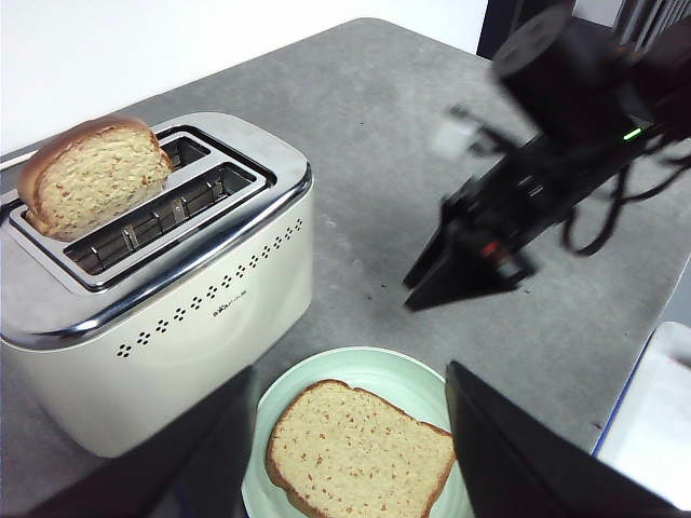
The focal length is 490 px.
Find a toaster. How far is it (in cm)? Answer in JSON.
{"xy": [162, 301], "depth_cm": 31.2}
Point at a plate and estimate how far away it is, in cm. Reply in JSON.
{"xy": [270, 410], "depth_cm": 44.3}
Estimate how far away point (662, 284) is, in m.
0.600
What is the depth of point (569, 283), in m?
0.590
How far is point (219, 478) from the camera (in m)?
0.097
